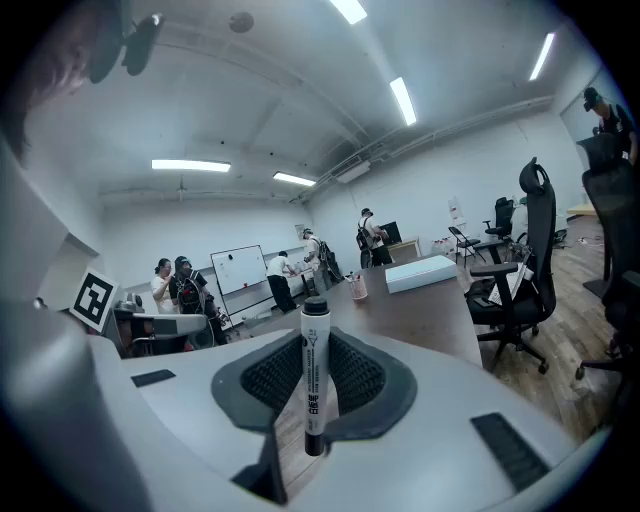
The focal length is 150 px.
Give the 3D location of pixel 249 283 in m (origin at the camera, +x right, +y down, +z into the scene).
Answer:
(-1.590, 0.672, 3.226)

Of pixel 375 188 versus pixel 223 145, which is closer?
pixel 223 145

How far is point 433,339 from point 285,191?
479.4 cm

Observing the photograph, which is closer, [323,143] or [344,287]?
[344,287]

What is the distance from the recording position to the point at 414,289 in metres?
0.578

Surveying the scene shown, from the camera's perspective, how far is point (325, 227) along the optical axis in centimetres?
517.4

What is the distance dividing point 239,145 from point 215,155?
1.635 ft

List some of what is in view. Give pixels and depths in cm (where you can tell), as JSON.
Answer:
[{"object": "white marker", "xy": [313, 384]}, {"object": "small cup", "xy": [358, 288], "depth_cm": 72.4}]

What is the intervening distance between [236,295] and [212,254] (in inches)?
40.25

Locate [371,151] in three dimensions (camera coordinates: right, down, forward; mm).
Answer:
(1279, -2515, 3172)

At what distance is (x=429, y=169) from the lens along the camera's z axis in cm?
281.4

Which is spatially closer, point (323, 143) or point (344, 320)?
point (344, 320)

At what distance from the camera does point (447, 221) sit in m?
2.808

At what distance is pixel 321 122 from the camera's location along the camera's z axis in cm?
238.9

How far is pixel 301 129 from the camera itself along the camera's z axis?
8.090ft

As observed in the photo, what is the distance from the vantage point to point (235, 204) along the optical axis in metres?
3.510

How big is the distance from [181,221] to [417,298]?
3.965 m

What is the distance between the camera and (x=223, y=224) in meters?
3.199
